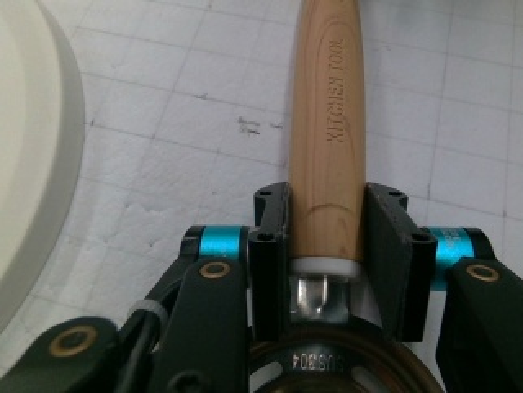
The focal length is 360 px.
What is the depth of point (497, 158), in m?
0.12
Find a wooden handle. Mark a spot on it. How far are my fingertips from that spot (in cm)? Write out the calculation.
Where the fingertips would meet: pixel (324, 216), depth ≈ 11.2 cm
Wooden handle: pixel (327, 141), depth ≈ 9.0 cm
Ahead = object depth − fingertip depth = 9.0 − 11.2 = -2.2 cm
Right of the fingertips ≈ -0.1 cm
Down from the fingertips ≈ -2.0 cm
Distance = √(ahead² + right² + down²) = √((-2.2)² + (-0.1)² + (-2.0)²) = 3.0 cm
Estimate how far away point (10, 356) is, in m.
0.10
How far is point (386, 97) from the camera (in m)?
0.13
